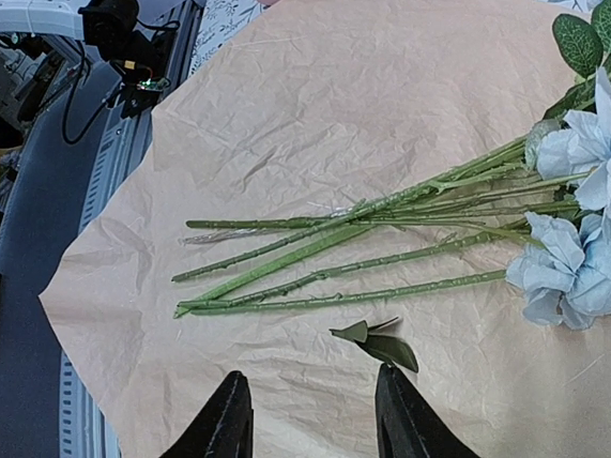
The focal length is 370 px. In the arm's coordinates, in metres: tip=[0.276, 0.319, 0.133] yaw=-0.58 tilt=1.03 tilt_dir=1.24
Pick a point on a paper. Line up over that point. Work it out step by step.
Paper: at (372, 82)
Going straight down, the gripper lands at: (394, 386)
Error right in the image ≈ 0.015 m (measured parallel to the ground, though from here the point appears left of the landing spot)
Error up in the image ≈ 0.233 m
Image right, in the arm's axes = (cos(yaw), sin(yaw)) = (cos(-0.58), sin(-0.58)) = (0.836, -0.548)
Image up, in the arm's axes = (-sin(yaw), cos(yaw)) = (0.548, 0.836)
Move = error right · image right + error up · image up = 0.015 · (0.836, -0.548) + 0.233 · (0.548, 0.836) = (0.140, 0.187) m
Target = tip + move = (0.276, 0.319) + (0.140, 0.187) = (0.416, 0.506) m
Length of the move = √(0.140² + 0.187²) = 0.234 m
Lined up already (within 0.02 m)? 0.234 ≥ 0.02, so no
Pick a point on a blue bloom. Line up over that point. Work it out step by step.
Blue bloom: at (571, 280)
Going straight down, the gripper lands at: (394, 386)
Error right in the image ≈ 0.101 m
Error up in the image ≈ 0.032 m
Image right, in the arm's axes = (cos(yaw), sin(yaw)) = (cos(-0.58), sin(-0.58)) = (0.836, -0.548)
Image up, in the arm's axes = (-sin(yaw), cos(yaw)) = (0.548, 0.836)
Move = error right · image right + error up · image up = 0.101 · (0.836, -0.548) + 0.032 · (0.548, 0.836) = (0.102, -0.029) m
Target = tip + move = (0.276, 0.319) + (0.102, -0.029) = (0.378, 0.290) m
Length of the move = √(0.102² + (-0.029)²) = 0.106 m
Lined up already (within 0.02 m)? 0.106 ≥ 0.02, so no
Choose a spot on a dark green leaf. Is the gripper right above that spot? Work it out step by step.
Dark green leaf: at (386, 348)
Going straight down, the gripper lands at: (394, 386)
Error right in the image ≈ -0.002 m
Error up in the image ≈ 0.024 m
Image right, in the arm's axes = (cos(yaw), sin(yaw)) = (cos(-0.58), sin(-0.58)) = (0.836, -0.548)
Image up, in the arm's axes = (-sin(yaw), cos(yaw)) = (0.548, 0.836)
Move = error right · image right + error up · image up = -0.002 · (0.836, -0.548) + 0.024 · (0.548, 0.836) = (0.011, 0.021) m
Target = tip + move = (0.276, 0.319) + (0.011, 0.021) = (0.287, 0.340) m
Length of the move = √(0.011² + 0.021²) = 0.024 m
Lined up (within 0.02 m)? 0.024 ≥ 0.02, so no
